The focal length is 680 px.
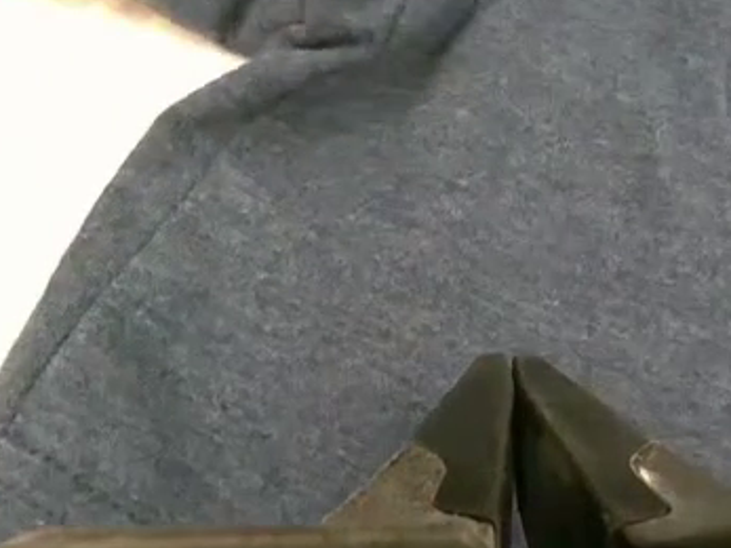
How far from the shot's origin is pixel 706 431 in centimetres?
12.5

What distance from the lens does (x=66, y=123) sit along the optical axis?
0.18 meters

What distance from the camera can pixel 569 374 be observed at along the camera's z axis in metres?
0.13

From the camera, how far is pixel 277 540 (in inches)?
1.43

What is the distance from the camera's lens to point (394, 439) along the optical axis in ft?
0.42

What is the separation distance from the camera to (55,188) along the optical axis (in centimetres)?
17.0

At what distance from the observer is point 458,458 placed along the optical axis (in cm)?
7.0

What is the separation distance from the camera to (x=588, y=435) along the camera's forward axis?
0.07 meters

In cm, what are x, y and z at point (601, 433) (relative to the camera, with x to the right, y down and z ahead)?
(2.7, 1.8, 7.4)

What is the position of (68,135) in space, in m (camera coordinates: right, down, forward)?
(-0.072, -0.034, 0.176)

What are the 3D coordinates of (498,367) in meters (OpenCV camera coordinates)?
(0.020, 0.014, 0.099)

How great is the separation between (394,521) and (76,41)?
0.562ft

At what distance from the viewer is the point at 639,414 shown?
129 mm

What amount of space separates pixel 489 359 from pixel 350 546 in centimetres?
7.1
